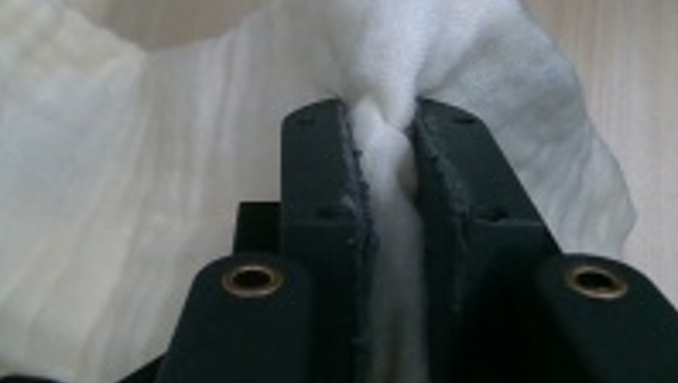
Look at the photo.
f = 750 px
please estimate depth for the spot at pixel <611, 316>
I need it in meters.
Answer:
About 0.070 m
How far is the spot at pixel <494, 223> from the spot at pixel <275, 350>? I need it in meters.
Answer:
About 0.028 m
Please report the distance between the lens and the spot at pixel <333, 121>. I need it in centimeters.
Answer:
About 10.6 cm
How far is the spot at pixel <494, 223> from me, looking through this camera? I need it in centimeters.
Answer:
About 8.0 cm
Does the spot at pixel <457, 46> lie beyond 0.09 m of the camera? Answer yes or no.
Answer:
Yes
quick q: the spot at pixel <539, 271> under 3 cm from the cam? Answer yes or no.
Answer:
No
